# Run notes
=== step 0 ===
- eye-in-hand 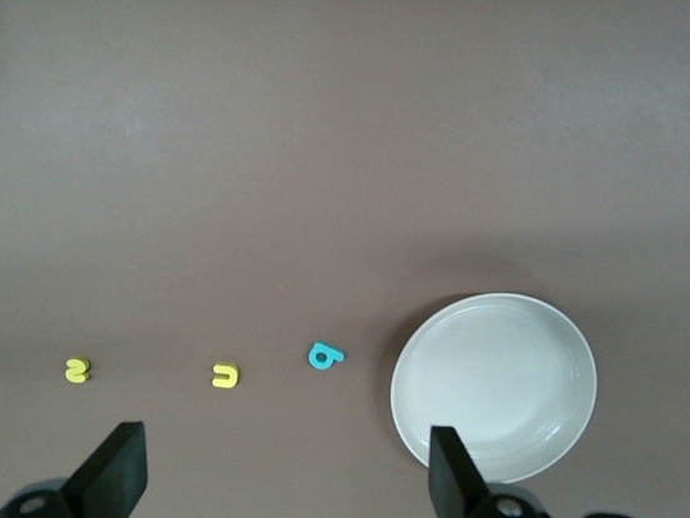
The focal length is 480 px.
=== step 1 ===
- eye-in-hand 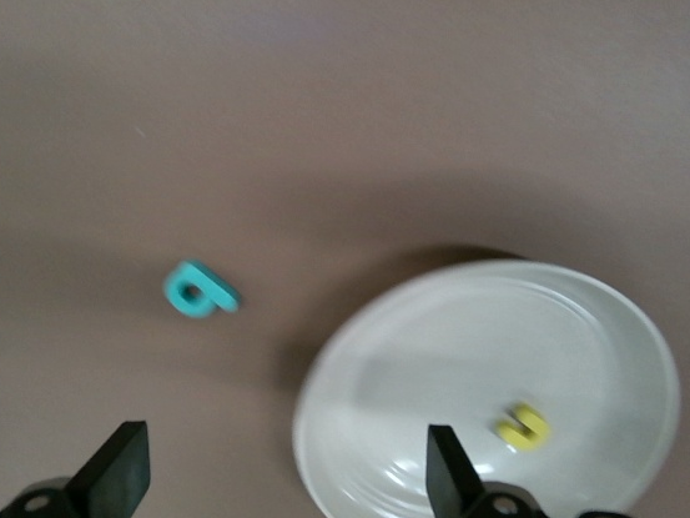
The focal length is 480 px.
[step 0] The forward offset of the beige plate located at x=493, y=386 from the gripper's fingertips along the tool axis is 30.5 cm.
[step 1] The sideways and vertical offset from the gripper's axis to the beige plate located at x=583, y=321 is 14.6 cm to the right and 1.8 cm up.
